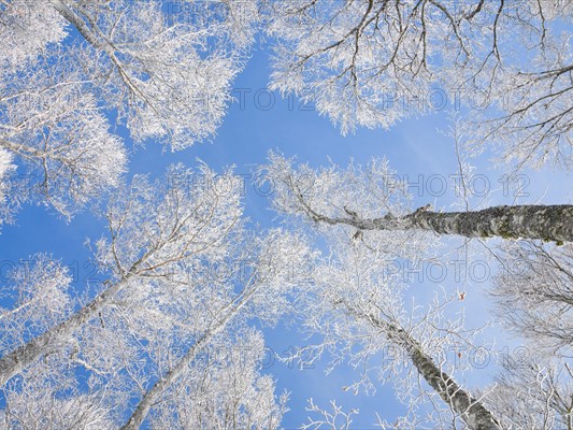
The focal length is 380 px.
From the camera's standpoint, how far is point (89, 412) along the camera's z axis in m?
5.51

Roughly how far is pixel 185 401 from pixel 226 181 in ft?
13.8

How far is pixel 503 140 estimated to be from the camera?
6203mm

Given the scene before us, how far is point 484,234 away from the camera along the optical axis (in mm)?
3962

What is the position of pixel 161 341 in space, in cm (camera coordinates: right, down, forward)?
(-253, 256, 761)

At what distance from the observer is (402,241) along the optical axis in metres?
7.82

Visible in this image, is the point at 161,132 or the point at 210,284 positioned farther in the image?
the point at 210,284

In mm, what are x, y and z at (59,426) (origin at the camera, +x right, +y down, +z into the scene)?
(-3301, 3073, 5420)

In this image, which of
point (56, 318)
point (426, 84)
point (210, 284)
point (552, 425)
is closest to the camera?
point (552, 425)

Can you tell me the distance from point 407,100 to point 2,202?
882 cm

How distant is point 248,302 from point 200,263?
1.86 m

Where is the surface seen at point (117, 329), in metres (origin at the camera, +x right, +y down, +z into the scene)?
(-3.39, 2.30, 7.51)

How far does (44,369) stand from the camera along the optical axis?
686cm

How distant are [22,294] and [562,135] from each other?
10.5 meters

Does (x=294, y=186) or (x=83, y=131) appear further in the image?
(x=294, y=186)

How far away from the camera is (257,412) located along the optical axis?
882 cm

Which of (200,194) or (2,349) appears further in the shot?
(200,194)

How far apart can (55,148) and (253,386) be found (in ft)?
23.4

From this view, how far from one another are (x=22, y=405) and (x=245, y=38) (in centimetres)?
832

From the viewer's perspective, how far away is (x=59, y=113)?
607 cm

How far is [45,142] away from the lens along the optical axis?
595cm

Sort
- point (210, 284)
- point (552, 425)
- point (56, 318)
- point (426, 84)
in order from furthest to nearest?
point (210, 284), point (56, 318), point (426, 84), point (552, 425)

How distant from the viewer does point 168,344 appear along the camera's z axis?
301 inches
